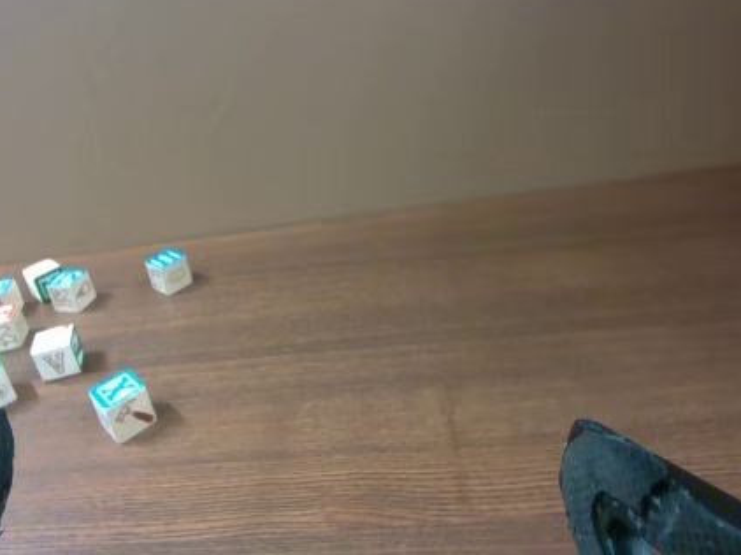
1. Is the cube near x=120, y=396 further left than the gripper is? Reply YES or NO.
YES
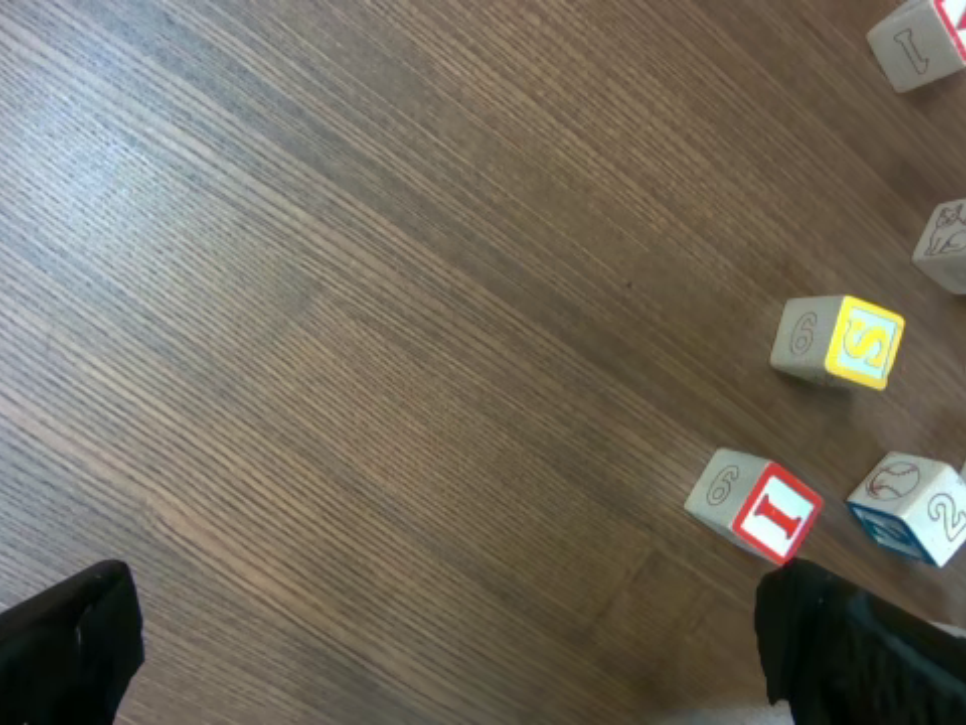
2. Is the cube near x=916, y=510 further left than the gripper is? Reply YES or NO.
NO
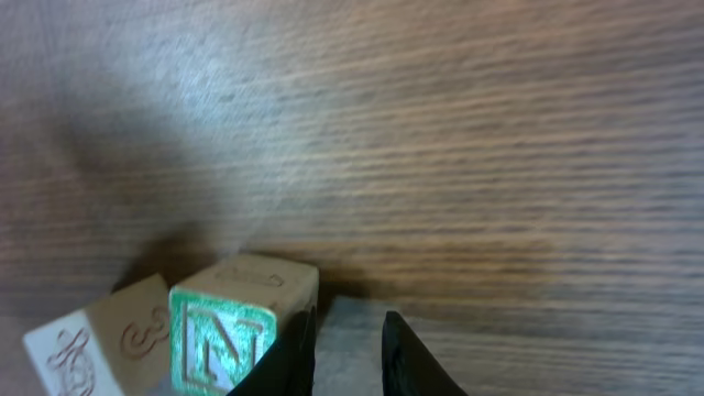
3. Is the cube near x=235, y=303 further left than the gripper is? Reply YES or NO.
YES
